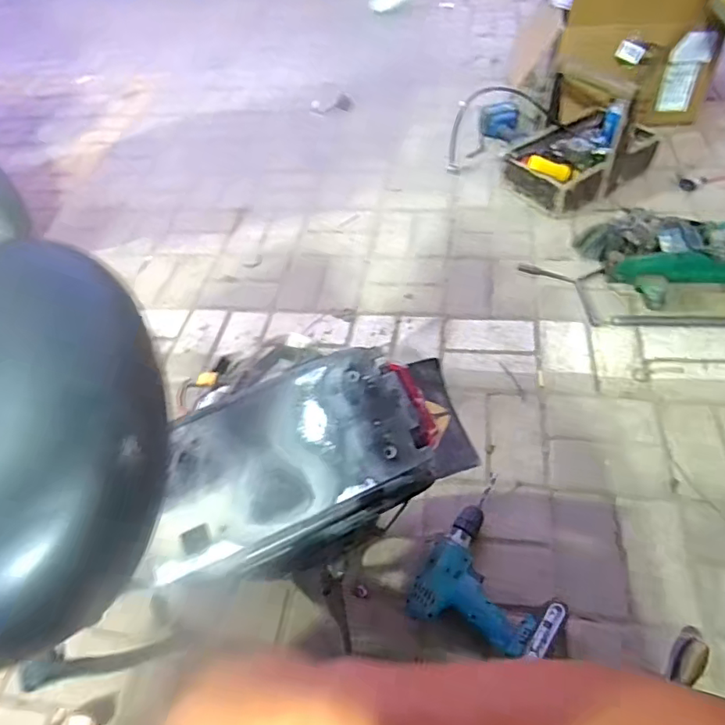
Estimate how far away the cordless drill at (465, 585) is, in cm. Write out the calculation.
Endpoints: (493, 476), (431, 619)
Actual size ≈ 23.4 cm
Apparent size = √((493 - 431)² + (619 - 476)²) = 156 px
Focal length ≈ 530 px
Distance = focal length · actual size / apparent size = 530 · 23.4 / 156 = 79.5 cm
